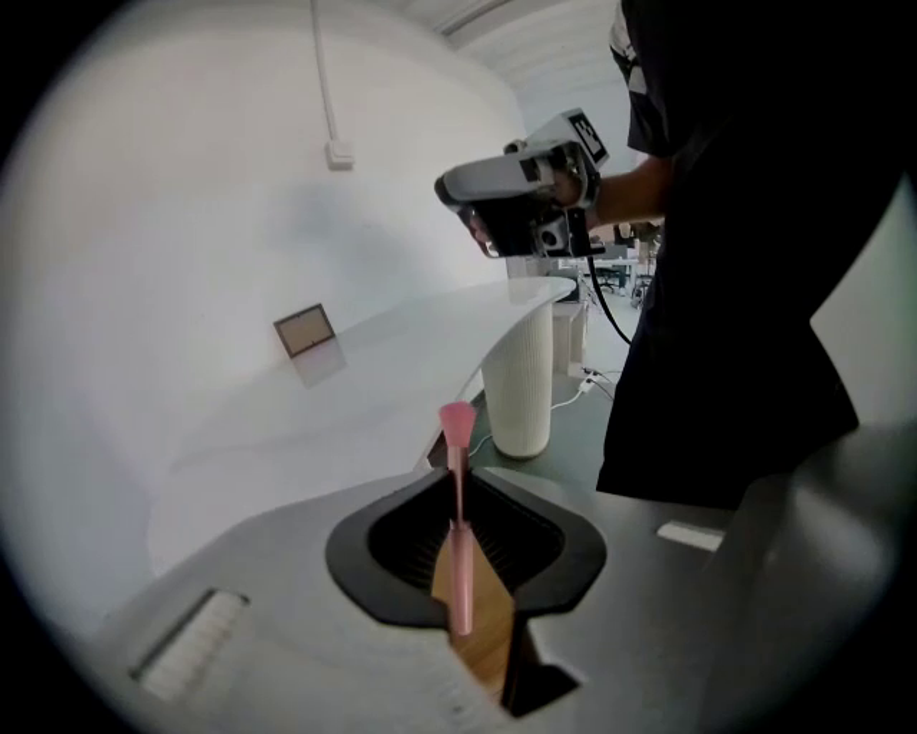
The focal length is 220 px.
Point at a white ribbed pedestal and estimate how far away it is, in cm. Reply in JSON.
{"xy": [517, 367], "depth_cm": 67.6}
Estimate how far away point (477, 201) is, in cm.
15.3
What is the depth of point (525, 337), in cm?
63.0
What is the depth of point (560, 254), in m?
0.202
